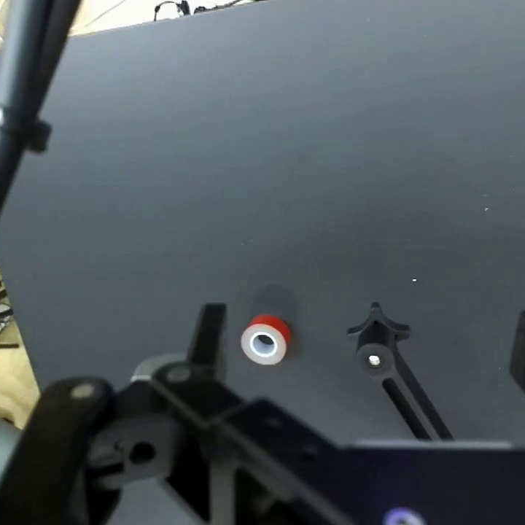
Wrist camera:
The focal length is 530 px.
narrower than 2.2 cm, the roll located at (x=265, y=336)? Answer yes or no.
no
